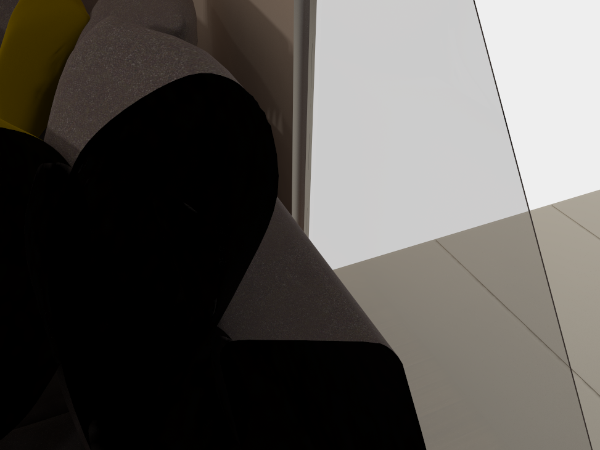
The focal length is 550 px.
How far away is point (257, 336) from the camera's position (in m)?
0.87

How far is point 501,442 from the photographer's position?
3.57 feet

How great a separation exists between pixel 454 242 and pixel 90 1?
206cm

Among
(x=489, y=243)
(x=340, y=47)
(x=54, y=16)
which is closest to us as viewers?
(x=489, y=243)

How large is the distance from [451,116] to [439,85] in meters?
0.06

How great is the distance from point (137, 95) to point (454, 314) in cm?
75

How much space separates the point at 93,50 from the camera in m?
1.00

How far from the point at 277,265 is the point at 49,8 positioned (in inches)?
44.6

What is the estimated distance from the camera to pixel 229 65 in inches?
78.7

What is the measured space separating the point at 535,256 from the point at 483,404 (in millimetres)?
391

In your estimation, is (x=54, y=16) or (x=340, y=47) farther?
(x=54, y=16)

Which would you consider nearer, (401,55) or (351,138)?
(401,55)

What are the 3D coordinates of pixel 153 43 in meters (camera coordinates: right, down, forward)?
(-0.26, -0.32, 0.96)

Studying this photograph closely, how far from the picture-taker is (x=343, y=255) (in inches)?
62.0

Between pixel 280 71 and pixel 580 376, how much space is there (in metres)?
1.34

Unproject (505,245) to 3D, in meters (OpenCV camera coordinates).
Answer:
(0.35, 0.04, 0.94)

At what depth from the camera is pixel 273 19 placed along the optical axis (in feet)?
5.00

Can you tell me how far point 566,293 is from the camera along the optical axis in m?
2.06

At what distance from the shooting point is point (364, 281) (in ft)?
4.88

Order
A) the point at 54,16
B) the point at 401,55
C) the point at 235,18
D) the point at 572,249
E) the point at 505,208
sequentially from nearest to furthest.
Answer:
the point at 505,208 < the point at 401,55 < the point at 54,16 < the point at 235,18 < the point at 572,249

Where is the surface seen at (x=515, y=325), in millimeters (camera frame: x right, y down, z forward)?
(379, 177, 964)

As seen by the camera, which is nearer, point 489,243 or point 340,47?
point 489,243

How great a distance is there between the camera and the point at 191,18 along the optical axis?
50.9 inches
